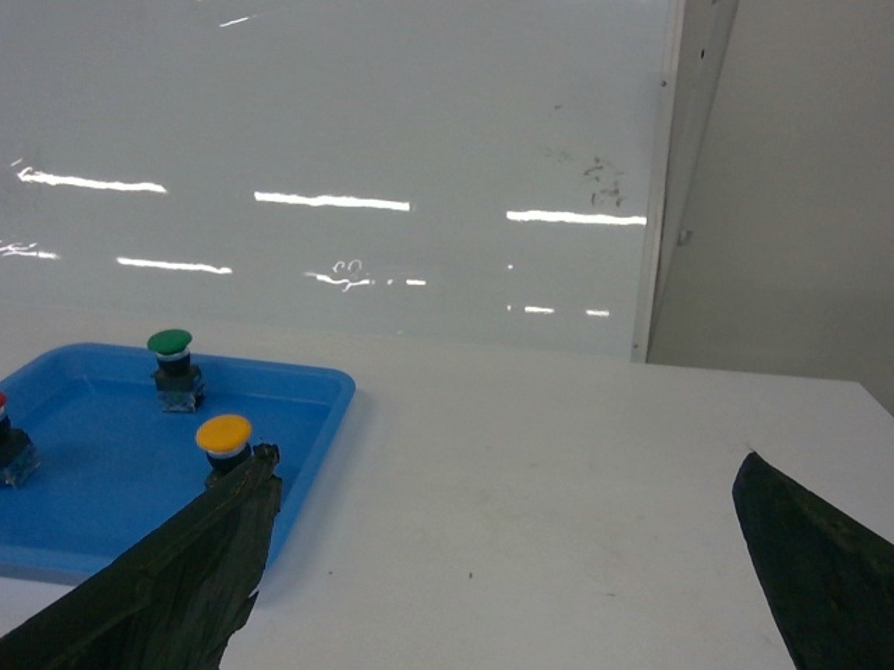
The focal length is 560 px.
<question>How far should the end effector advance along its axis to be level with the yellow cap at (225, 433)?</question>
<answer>0.243 meters</answer>
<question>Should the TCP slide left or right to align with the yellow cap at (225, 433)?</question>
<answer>left</answer>
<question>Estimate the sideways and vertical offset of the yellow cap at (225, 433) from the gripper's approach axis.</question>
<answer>left 0.182 meters, then down 0.187 meters</answer>
